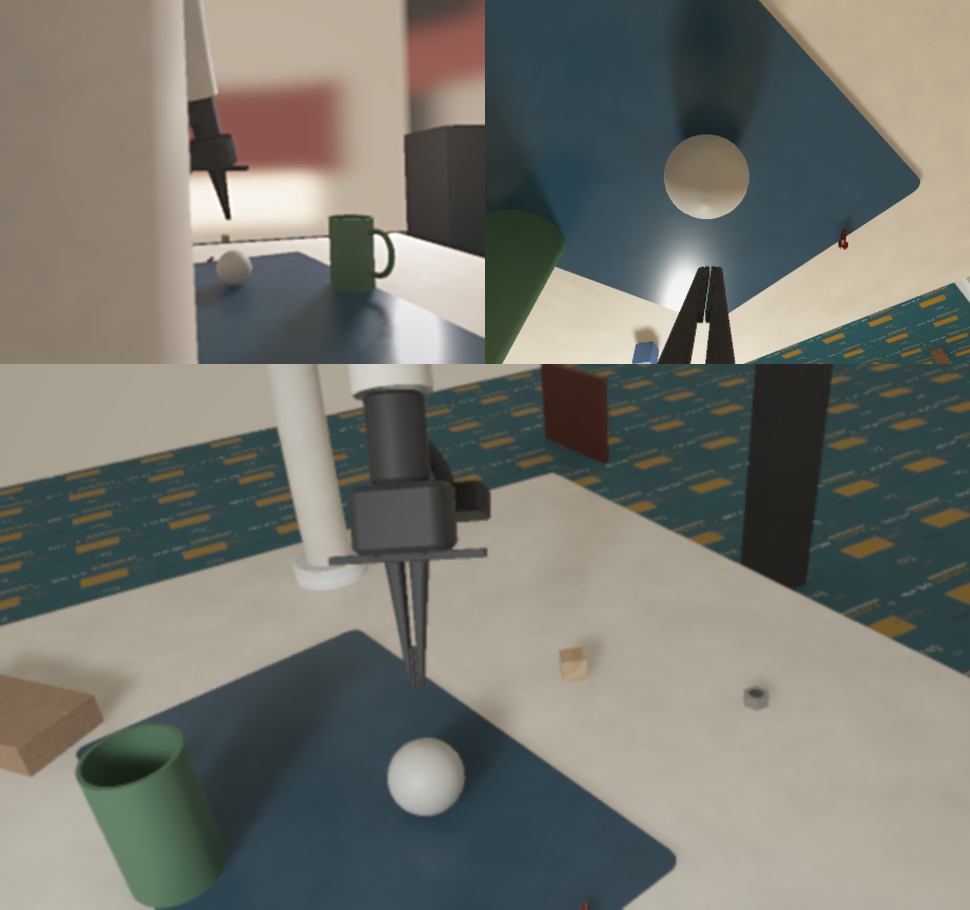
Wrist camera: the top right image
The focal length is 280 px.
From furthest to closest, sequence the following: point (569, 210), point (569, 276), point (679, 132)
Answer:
point (569, 276) → point (569, 210) → point (679, 132)

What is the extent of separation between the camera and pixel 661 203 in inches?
9.52

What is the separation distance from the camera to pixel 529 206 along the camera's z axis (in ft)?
0.781

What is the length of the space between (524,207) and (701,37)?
7.88 inches

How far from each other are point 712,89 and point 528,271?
0.191 metres

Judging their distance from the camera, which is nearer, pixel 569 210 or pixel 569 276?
pixel 569 210

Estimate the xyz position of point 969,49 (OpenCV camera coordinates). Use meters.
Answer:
(0.156, -0.086, 0.176)

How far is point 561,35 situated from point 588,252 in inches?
7.54

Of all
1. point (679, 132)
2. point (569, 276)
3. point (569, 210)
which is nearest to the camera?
point (679, 132)

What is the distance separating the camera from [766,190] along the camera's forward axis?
0.238m

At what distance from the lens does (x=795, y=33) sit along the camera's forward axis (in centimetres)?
16.8

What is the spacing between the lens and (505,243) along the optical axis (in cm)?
21.6

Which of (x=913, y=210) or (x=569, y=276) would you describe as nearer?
(x=913, y=210)

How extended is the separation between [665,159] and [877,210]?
0.195 meters

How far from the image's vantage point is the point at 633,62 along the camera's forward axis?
17.3cm

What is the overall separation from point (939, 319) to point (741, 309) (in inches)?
102.50

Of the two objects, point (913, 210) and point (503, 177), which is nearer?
point (503, 177)

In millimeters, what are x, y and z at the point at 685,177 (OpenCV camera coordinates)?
(-24, -3, 165)

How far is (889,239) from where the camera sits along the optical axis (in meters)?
0.285

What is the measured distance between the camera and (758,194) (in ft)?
0.785

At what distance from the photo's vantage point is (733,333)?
15.40 inches

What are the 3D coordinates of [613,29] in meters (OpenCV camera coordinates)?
(-0.065, -0.087, 0.162)

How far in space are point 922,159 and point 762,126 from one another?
13.8 centimetres
